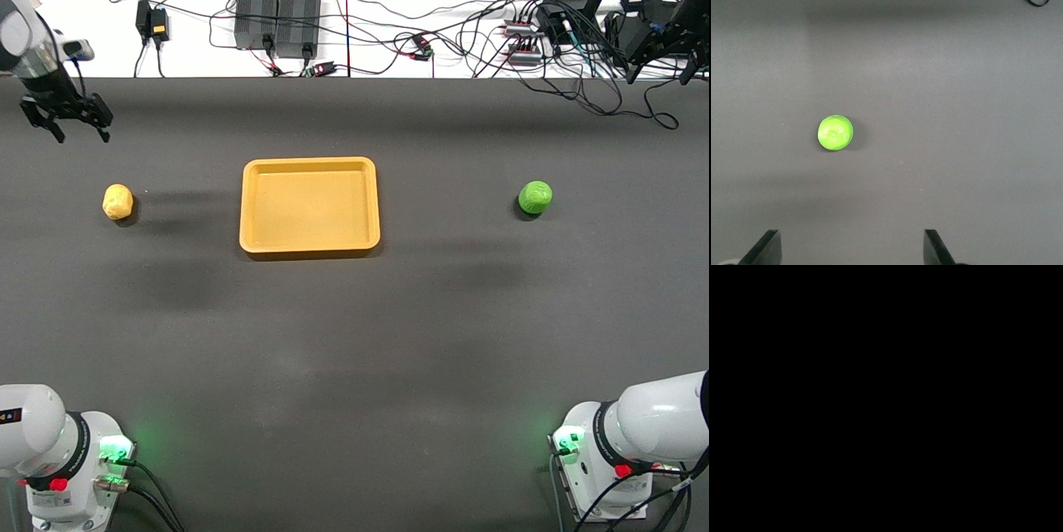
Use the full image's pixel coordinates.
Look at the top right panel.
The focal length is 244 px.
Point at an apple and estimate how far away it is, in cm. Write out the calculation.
Location: (835, 133)
Edge pixels: (817, 133), (853, 133)
Apparent span = 853 − 817 = 36 px
True span ≈ 7.5 cm
Distance = focal length × true span / apparent span = 244 × 7.5 / 36 = 50.8 cm
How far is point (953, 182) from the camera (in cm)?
59.2
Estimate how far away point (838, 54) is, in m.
0.531
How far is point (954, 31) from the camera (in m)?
0.523
